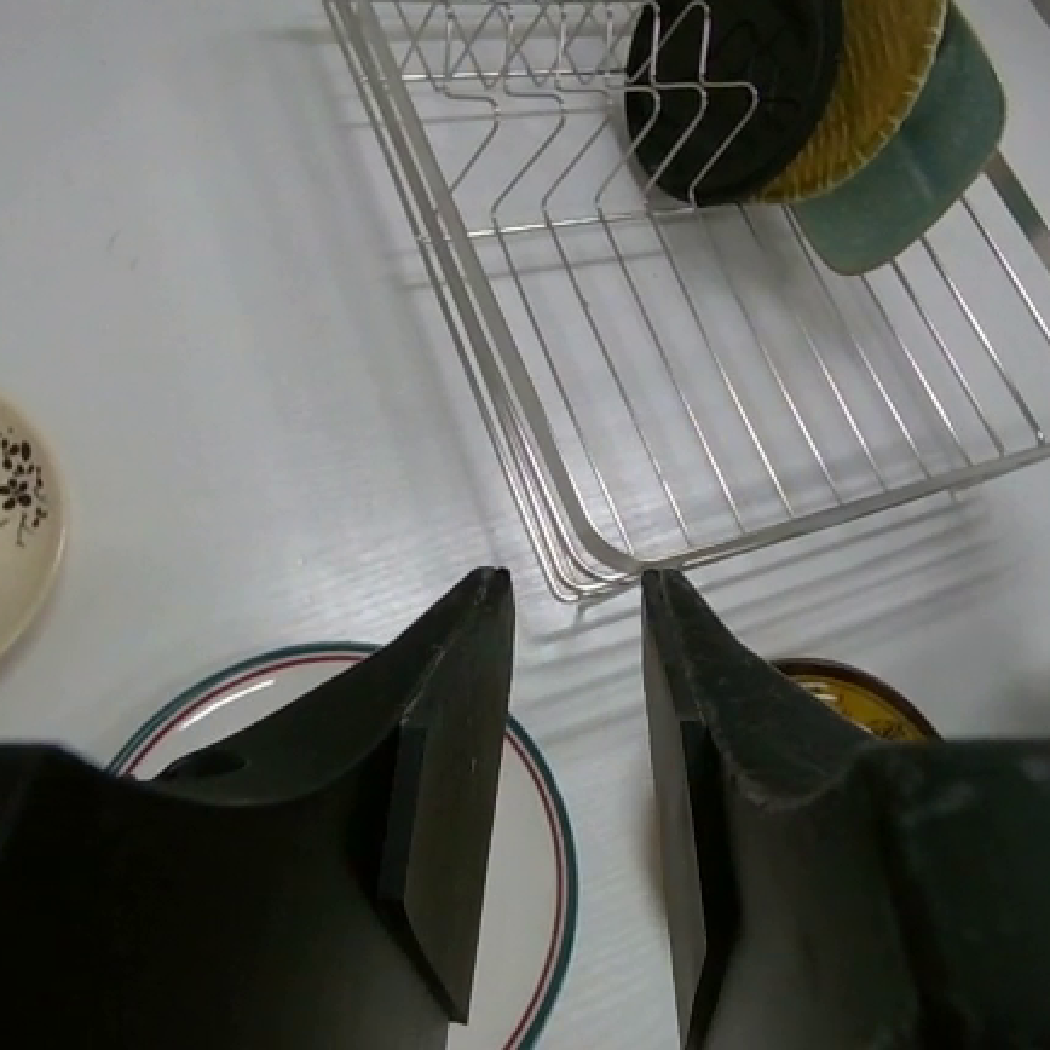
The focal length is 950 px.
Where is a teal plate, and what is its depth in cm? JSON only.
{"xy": [857, 226], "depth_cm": 50.3}
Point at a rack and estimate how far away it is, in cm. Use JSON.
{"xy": [695, 395], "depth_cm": 50.0}
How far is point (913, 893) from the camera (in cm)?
3.1
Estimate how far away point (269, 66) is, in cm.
51.0
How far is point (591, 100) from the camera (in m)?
0.577
